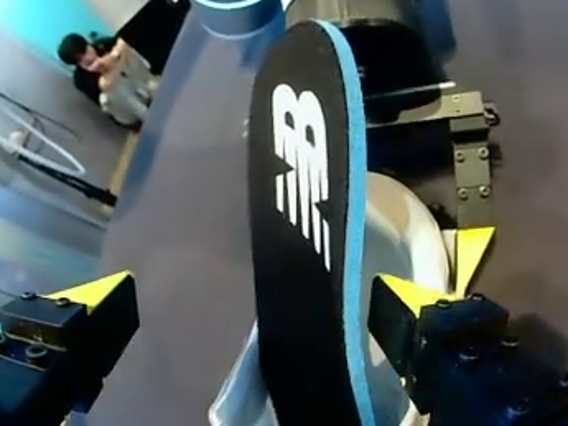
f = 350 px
Q1. Which is the closer of the two, the insole at column 298, row 277 or the spot at pixel column 102, row 372?
(a) the spot at pixel column 102, row 372
(b) the insole at column 298, row 277
A1. (a) the spot at pixel column 102, row 372

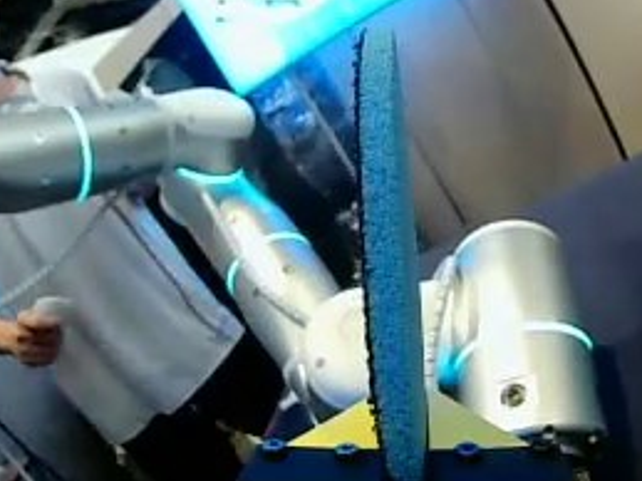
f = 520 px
Q2. Which is the closer of the two, the spot at pixel column 516, row 249 or the spot at pixel column 343, row 75?
(a) the spot at pixel column 516, row 249
(b) the spot at pixel column 343, row 75
A2. (a) the spot at pixel column 516, row 249

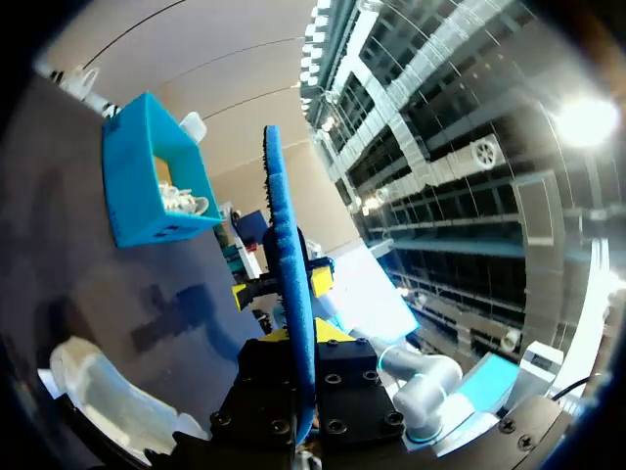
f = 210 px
Q3. Which is the closer of the two, the insole at column 290, row 294 or the spot at pixel column 439, row 187?
(a) the spot at pixel column 439, row 187
(b) the insole at column 290, row 294
A3. (b) the insole at column 290, row 294

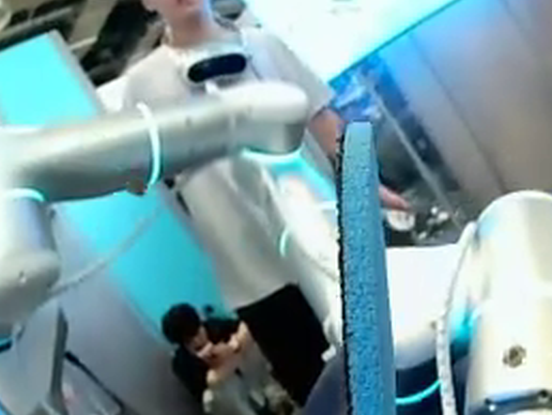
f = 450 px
Q4. Which is the closer of the two, the spot at pixel column 322, row 69 or the insole at column 362, row 283?
(a) the insole at column 362, row 283
(b) the spot at pixel column 322, row 69
A4. (a) the insole at column 362, row 283

